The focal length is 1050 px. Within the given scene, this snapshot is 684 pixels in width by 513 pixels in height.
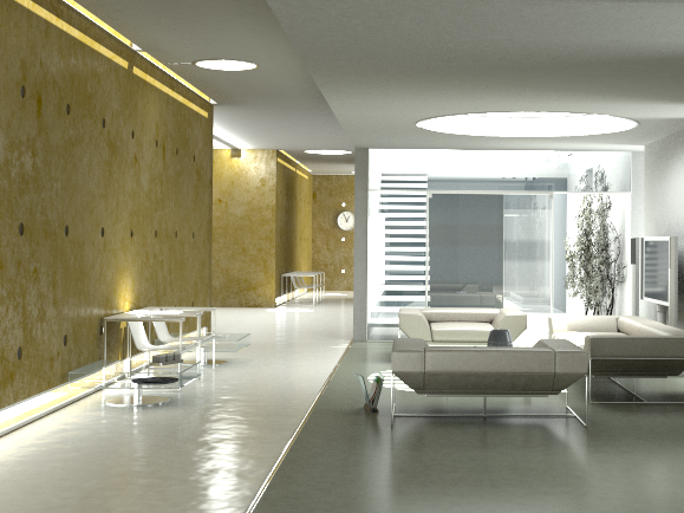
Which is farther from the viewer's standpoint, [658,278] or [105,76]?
[658,278]

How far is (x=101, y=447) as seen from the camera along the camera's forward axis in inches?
282

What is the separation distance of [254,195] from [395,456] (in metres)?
15.6

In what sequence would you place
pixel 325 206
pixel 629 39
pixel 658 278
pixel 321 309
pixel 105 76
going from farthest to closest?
1. pixel 325 206
2. pixel 321 309
3. pixel 658 278
4. pixel 105 76
5. pixel 629 39

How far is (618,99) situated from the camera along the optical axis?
369 inches

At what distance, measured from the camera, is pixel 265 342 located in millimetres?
14525

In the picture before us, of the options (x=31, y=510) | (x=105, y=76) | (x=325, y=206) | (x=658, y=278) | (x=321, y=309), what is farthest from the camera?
(x=325, y=206)

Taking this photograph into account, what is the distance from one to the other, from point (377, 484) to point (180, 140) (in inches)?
307

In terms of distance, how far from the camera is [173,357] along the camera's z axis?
937 centimetres

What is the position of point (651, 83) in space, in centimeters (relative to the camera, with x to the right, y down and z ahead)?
(253, -142, 836)

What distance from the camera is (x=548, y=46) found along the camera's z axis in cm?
690

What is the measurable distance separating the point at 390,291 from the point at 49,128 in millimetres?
7128

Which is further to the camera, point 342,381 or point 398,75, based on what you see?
point 342,381

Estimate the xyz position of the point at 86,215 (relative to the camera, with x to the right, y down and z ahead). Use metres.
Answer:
(-2.21, -0.36, 9.38)

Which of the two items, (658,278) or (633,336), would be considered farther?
(658,278)

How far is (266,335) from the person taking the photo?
1563 centimetres

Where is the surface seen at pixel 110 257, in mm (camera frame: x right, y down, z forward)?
(-2168, 3, 10114)

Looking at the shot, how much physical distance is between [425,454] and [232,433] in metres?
1.56

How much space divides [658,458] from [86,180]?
5.42m

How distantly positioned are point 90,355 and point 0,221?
2358mm

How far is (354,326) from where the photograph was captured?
48.4 ft

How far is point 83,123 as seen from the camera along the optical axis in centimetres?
924

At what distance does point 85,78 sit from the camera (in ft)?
30.4
